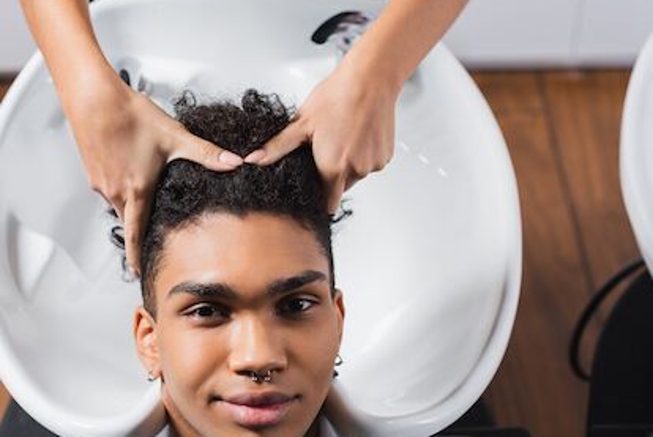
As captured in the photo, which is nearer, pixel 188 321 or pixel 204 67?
pixel 188 321

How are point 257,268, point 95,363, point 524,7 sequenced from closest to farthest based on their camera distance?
1. point 257,268
2. point 95,363
3. point 524,7

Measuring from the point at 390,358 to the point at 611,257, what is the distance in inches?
41.9

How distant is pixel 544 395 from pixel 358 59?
1065 mm

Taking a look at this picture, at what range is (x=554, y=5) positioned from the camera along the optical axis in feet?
8.09

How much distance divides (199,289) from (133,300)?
0.31 m

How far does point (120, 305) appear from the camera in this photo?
4.68ft

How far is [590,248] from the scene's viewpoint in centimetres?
237

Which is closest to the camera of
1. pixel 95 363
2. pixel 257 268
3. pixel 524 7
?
pixel 257 268

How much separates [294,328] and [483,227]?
32 centimetres

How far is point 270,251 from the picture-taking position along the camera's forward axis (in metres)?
1.14

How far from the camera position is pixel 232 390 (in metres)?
1.14

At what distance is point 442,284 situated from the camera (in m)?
1.40

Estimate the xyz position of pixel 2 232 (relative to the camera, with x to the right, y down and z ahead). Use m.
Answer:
(-0.31, 0.01, 1.36)

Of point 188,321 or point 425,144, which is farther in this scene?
point 425,144

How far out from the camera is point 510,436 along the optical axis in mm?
1439

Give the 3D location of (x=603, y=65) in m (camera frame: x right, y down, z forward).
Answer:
(0.52, -0.29, 2.61)

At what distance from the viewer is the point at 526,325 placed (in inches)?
88.9

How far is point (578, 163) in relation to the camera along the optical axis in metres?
2.50

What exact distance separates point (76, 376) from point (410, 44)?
44 cm

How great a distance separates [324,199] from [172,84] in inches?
15.3

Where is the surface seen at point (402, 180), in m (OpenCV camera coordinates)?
(0.08, -0.04, 1.50)

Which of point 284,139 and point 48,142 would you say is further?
point 48,142
